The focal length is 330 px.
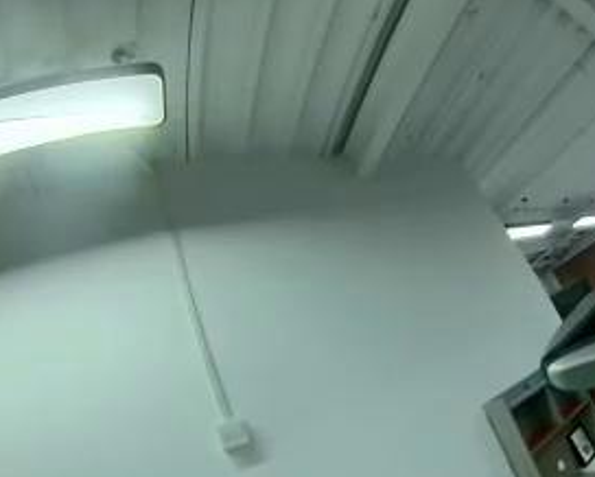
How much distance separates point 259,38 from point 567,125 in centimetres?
281.9

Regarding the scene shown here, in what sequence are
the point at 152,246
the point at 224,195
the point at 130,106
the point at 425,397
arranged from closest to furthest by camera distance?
the point at 130,106 → the point at 425,397 → the point at 152,246 → the point at 224,195

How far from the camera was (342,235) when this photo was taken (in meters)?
1.600

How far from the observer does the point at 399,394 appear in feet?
3.720

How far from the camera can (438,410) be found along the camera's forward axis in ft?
3.658

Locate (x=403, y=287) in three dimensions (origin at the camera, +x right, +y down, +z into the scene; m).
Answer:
(0.491, 0.220, 1.480)

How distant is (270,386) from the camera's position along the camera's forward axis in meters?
1.078

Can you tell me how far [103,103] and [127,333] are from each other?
720mm

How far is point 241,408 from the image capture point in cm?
101.5

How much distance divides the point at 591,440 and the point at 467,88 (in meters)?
2.240

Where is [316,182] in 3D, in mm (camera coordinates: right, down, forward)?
(93, -296, 1796)

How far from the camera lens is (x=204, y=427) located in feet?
3.125

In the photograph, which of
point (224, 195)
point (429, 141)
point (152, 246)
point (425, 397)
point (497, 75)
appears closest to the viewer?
point (425, 397)

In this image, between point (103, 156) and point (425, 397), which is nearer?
point (425, 397)

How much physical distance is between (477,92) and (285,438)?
2259 mm

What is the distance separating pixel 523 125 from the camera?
2.342 metres

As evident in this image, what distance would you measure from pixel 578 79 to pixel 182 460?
3.378 m

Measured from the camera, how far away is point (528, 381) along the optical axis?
1.238 m

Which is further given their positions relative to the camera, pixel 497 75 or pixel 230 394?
pixel 497 75

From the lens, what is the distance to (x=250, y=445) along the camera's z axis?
3.078 feet

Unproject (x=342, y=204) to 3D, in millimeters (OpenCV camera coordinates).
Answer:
(227, -179, 1738)

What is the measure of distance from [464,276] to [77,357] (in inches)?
69.94

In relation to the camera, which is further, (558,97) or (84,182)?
(558,97)
